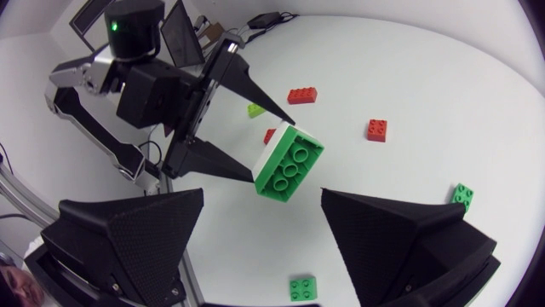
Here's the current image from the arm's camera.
Less than 800 millimetres between the lens and pixel (249, 35)? -> No.
Where along the depth axis is pixel (202, 184), counting from the camera? No need to be exact. -> About 438 millimetres from the camera.
Who's closer to the camera, pixel (224, 94) or pixel (295, 15)? -> pixel (224, 94)
